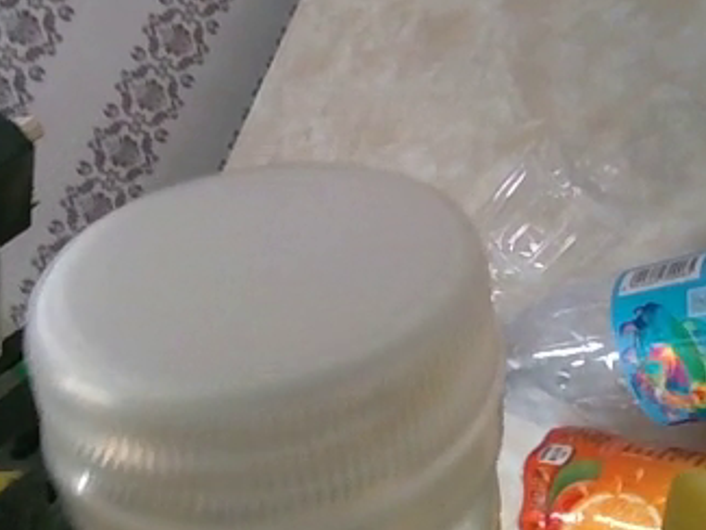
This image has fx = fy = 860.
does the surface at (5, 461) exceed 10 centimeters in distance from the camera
yes
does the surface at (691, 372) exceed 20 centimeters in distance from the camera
yes
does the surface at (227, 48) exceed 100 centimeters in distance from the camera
no
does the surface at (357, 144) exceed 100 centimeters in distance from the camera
no
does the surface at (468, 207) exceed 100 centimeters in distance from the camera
no
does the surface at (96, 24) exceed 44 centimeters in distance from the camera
yes
